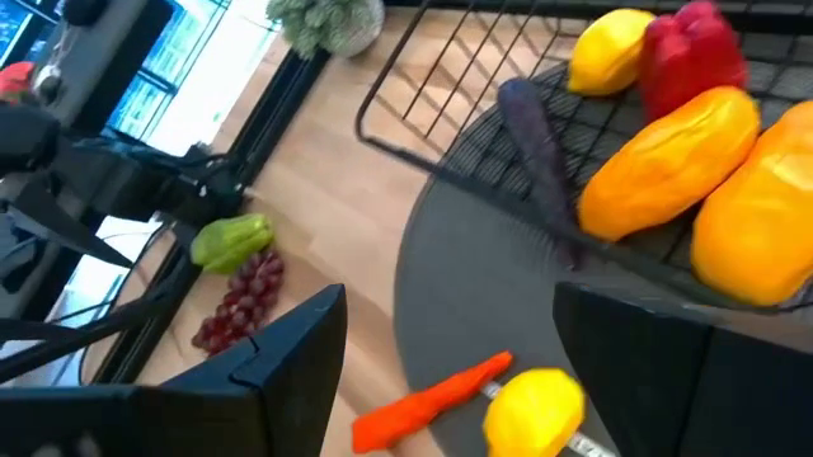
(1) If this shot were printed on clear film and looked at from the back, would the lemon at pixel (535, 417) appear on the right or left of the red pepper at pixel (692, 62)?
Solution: Right.
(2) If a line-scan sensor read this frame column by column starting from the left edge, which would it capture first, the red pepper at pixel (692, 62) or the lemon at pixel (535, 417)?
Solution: The lemon.
